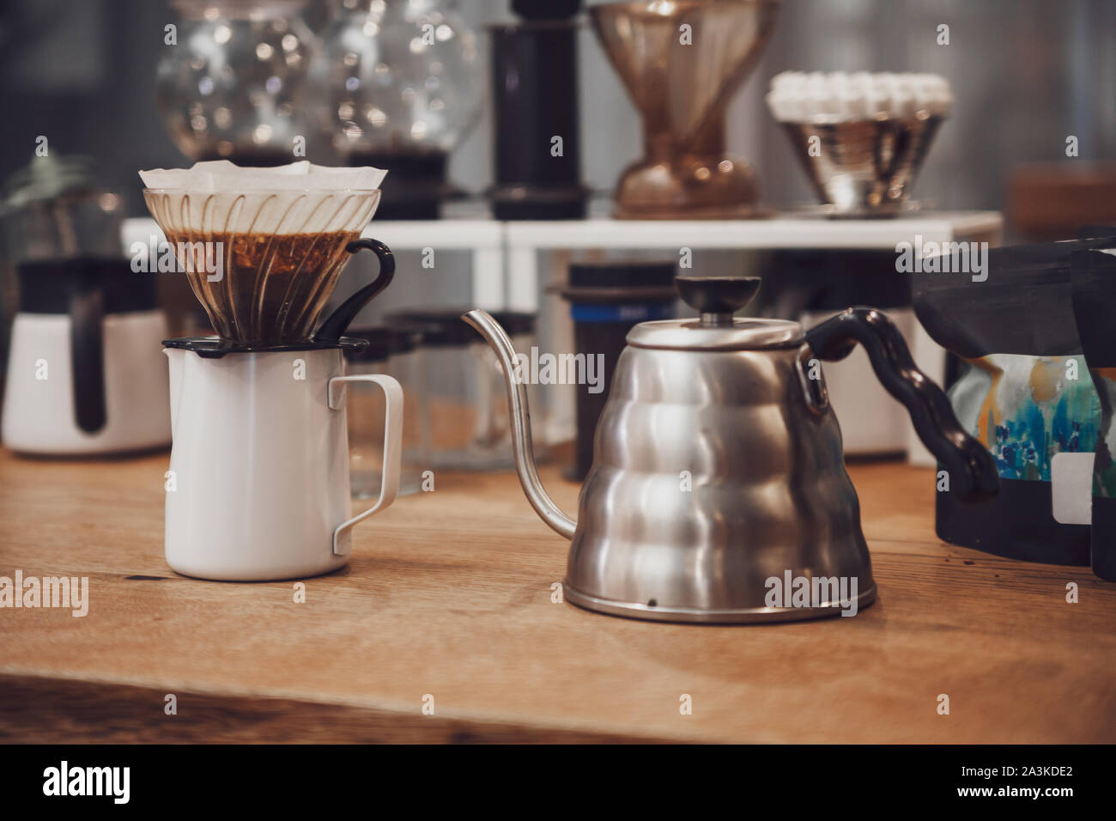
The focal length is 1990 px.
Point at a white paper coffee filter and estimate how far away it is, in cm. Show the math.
Position in the image: (263, 197)
Edges: (146, 197), (379, 197)
Span in the image = 379 - 146 = 233 px
Physical span: about 12.8 cm
Depth = focal length * physical span / span in the image = 1990 * 12.8 / 233 = 109.3 cm
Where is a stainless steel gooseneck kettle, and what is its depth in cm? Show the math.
Position in the image: (730, 464)
Edges: (538, 508), (953, 419)
Span in the image = sqrt((953 - 538)^2 + (508 - 419)^2) = 424 px
Physical span: about 22.2 cm
Depth = focal length * physical span / span in the image = 1990 * 22.2 / 424 = 104.2 cm
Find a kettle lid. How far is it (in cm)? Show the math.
Position in the image: (717, 320)
Edges: (629, 331), (797, 323)
Span in the image = sqrt((797 - 629)^2 + (331 - 323)^2) = 168 px
Physical span: about 8.8 cm
Depth = focal length * physical span / span in the image = 1990 * 8.8 / 168 = 104.2 cm
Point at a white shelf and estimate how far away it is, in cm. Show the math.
Position in the image: (752, 231)
Edges: (508, 234), (1000, 228)
Span in the image = sqrt((1000 - 508)^2 + (234 - 228)^2) = 492 px
Physical span: about 36.2 cm
Depth = focal length * physical span / span in the image = 1990 * 36.2 / 492 = 146.4 cm
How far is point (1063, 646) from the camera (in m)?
1.003
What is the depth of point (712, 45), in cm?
148.6
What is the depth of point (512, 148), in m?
1.574
